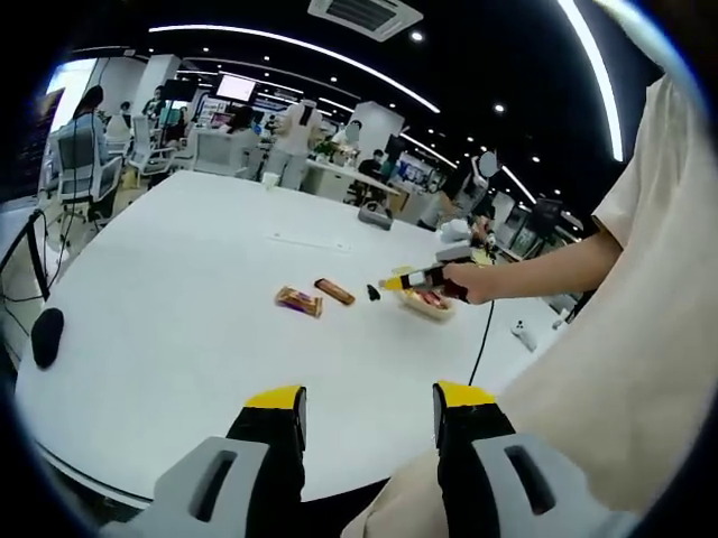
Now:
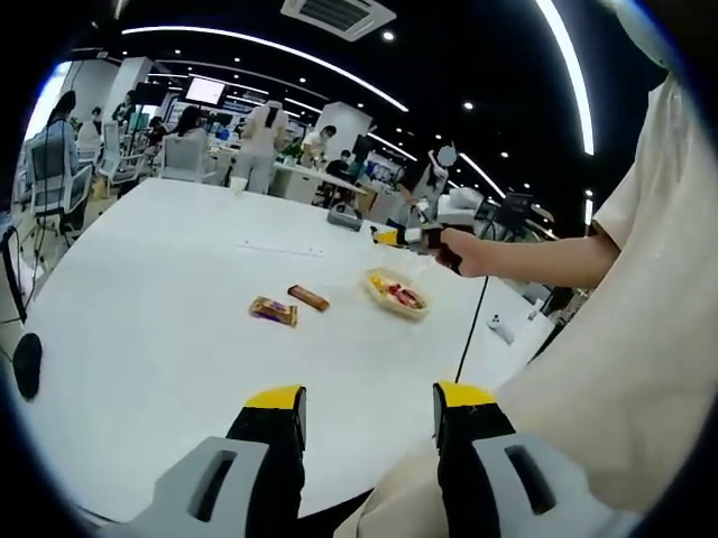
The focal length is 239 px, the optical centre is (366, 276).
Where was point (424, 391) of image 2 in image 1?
hidden
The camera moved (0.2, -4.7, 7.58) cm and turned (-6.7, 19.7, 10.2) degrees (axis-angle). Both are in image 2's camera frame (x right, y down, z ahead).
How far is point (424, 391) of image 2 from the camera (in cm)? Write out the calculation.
Same point in image 1: hidden, so can't triangulate
Depth by eye ≈ 37.7 cm
